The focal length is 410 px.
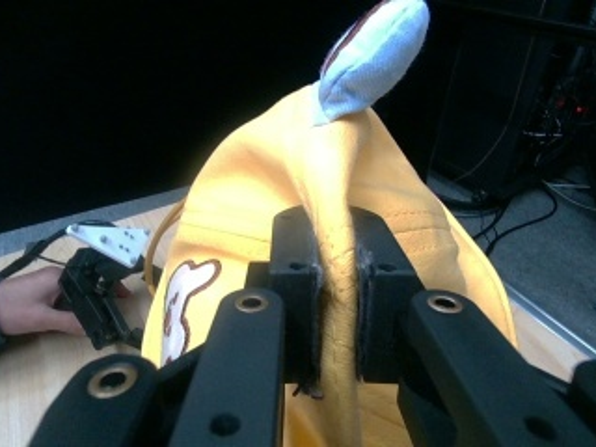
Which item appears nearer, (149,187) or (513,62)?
(513,62)

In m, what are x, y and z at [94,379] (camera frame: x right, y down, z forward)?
(-0.028, 0.022, 0.055)

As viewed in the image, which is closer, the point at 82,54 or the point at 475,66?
the point at 82,54

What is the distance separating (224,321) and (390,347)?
35 millimetres

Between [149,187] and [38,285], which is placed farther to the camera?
[149,187]

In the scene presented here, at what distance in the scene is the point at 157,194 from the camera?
1.67 metres

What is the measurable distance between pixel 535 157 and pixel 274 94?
1161 mm

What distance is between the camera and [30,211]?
1446 millimetres

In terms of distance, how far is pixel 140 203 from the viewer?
163.7 centimetres

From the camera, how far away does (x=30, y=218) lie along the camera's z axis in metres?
1.47

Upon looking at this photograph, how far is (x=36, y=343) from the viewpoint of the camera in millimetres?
454

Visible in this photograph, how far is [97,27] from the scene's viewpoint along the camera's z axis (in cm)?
120.7

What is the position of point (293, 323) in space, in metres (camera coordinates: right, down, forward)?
(-0.001, 0.020, 0.080)

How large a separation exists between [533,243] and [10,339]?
1672mm

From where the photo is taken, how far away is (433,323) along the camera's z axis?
67 mm

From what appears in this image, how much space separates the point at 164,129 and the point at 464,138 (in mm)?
1173

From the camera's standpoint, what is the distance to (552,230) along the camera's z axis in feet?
5.39
